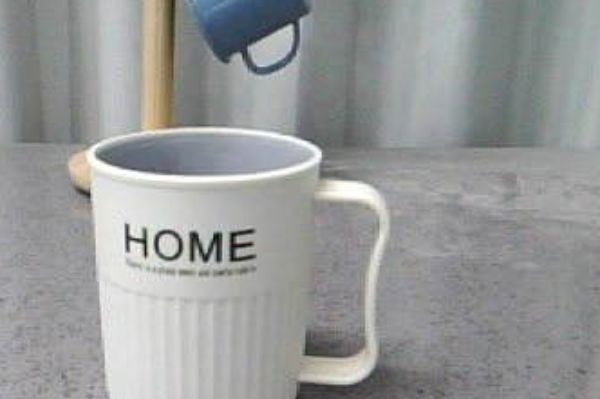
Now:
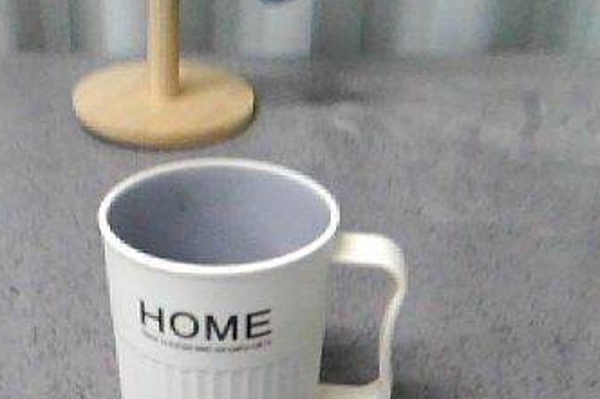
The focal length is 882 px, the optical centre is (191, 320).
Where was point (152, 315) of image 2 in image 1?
[137, 238]
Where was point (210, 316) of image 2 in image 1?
[194, 233]
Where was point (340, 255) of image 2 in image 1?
[323, 192]
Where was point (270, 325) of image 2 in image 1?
[254, 248]
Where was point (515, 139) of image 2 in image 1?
[495, 203]
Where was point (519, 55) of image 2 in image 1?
[495, 150]
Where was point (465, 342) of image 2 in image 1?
[452, 340]
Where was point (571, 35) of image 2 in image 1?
[544, 136]
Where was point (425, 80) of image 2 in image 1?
[406, 165]
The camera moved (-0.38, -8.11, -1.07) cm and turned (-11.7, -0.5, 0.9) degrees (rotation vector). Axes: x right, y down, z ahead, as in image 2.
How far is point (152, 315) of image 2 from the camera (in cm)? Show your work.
In image 1: (137, 238)
Lens distortion: small
Corrected for the turn = (137, 238) rotated by (11.7, 0.5, -0.9) degrees = (140, 51)
Parallax in y = 51 - 315 = -264 px
Pixels from centre = 51 - 320 = -269 px
Depth = (focal length * move down - pixels from centre * move ahead) / parallax = (882 * (-8.11) - (-269) * (-1.07)) / (-264) = (-7153.02 - 287.83) / (-264) = -7440.85 / (-264) = 28.2 cm
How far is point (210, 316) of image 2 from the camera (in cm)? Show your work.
In image 1: (194, 233)
Lens distortion: small
Corrected for the turn = (194, 233) rotated by (11.7, 0.5, -0.9) degrees = (199, 45)
Parallax in y = 45 - 316 = -271 px
Pixels from centre = 45 - 320 = -275 px
Depth = (focal length * move down - pixels from centre * move ahead) / parallax = (882 * (-8.11) - (-275) * (-1.07)) / (-271) = (-7153.02 - 294.25) / (-271) = -7447.27 / (-271) = 27.5 cm
